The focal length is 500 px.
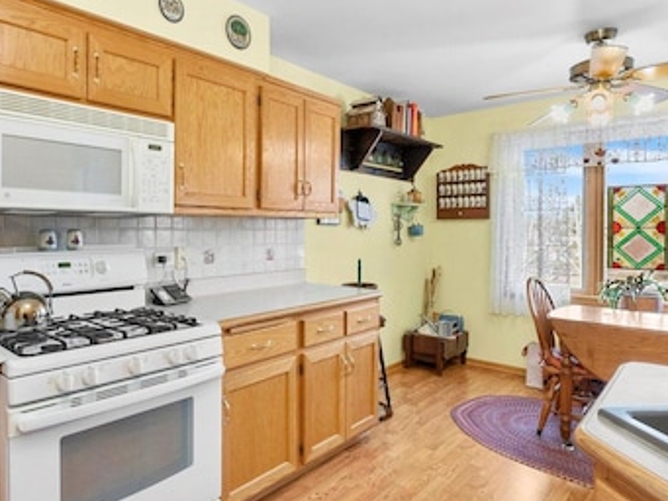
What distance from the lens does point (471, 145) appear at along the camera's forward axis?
16.4 feet

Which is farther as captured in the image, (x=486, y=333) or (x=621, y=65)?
(x=486, y=333)

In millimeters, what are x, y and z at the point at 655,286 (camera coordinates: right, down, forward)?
(2318, 270, 4031)

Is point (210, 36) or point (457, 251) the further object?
point (457, 251)

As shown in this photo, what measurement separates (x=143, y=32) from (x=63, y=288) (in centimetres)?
112

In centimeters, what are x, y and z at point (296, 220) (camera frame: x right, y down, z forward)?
(-28, -21, 344)

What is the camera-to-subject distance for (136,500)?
1.60 m

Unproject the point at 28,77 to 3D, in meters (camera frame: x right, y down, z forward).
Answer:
(-1.10, -0.62, 1.65)

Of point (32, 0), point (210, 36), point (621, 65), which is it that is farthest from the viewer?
point (621, 65)

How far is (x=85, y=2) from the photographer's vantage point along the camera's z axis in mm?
1975

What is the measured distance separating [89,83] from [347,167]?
2331 millimetres

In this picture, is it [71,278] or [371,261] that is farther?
[371,261]

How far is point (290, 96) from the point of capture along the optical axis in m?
2.80

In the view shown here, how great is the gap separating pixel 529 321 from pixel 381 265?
1.42 meters

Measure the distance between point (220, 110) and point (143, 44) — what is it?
0.47 meters

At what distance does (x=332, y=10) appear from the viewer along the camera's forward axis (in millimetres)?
2765

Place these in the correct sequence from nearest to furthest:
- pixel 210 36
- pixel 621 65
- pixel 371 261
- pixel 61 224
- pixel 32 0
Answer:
1. pixel 32 0
2. pixel 61 224
3. pixel 210 36
4. pixel 621 65
5. pixel 371 261

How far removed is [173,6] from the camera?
7.56ft

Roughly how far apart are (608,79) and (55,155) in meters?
2.85

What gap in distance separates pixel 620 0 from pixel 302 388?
2537mm

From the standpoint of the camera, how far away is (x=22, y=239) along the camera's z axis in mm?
1919

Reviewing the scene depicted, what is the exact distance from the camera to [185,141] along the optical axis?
86.7 inches

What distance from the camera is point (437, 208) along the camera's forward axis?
17.0 feet
